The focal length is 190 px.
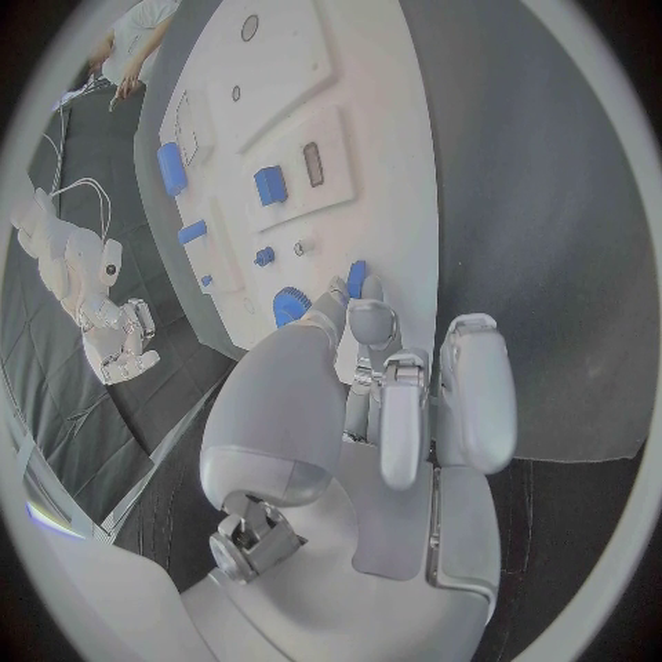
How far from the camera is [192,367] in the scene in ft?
3.43

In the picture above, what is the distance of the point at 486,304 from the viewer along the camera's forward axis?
0.343ft

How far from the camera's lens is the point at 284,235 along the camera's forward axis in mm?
162

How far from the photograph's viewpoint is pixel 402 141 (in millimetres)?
82

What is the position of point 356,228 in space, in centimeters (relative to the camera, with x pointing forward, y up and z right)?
(12.5, 6.1, 1.7)

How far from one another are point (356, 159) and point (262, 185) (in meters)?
0.07

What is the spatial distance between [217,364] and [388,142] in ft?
4.91

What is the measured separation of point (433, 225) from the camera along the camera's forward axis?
0.10 m

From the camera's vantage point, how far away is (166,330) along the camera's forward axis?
84.9 centimetres

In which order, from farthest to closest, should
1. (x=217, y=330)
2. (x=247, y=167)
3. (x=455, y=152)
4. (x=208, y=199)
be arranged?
(x=217, y=330) → (x=208, y=199) → (x=247, y=167) → (x=455, y=152)

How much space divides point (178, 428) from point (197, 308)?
94.0 centimetres

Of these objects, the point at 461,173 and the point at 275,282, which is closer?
the point at 461,173

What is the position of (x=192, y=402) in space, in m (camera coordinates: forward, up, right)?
(1.044, -0.376, -0.975)

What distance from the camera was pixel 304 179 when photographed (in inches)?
4.60

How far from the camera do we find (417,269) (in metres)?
0.12

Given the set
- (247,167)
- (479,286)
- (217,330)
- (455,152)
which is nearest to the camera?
(455,152)

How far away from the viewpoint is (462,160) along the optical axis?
7.4cm

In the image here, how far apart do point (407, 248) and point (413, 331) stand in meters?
0.05

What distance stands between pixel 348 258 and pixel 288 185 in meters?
0.07

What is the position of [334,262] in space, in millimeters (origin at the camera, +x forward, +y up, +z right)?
(150, 48, 1)

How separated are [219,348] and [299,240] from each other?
0.45m

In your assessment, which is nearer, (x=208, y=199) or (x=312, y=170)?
(x=312, y=170)

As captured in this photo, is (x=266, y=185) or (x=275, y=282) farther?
(x=275, y=282)
